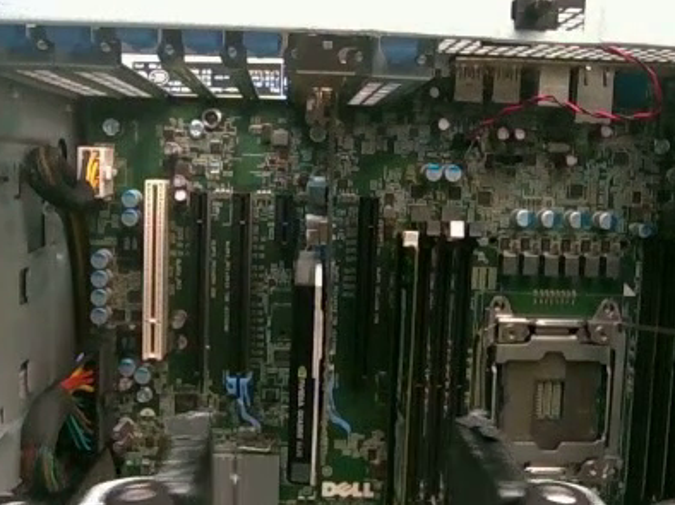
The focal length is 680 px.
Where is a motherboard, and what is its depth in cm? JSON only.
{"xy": [357, 338], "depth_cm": 33.2}
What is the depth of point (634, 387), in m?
0.341
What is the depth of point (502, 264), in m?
0.331
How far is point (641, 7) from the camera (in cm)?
17.9
